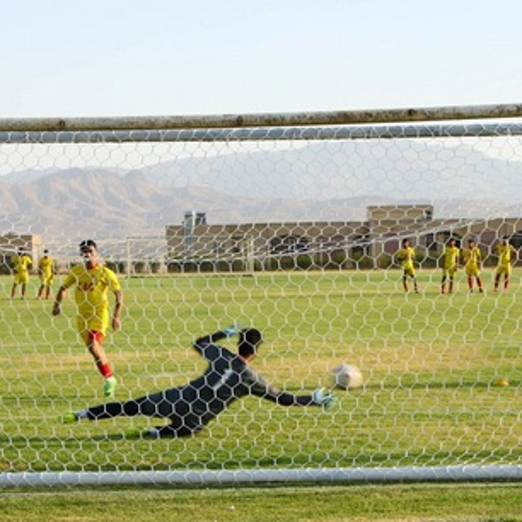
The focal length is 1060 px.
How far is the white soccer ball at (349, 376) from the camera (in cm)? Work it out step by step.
Opposite edges: (331, 376), (363, 376)
Physical span ≈ 33.6 cm
Span in pixels = 363 − 331 = 32 px
Distance = focal length × physical span / span in pixels = 1060 × 33.6 / 32 = 1113.0 cm
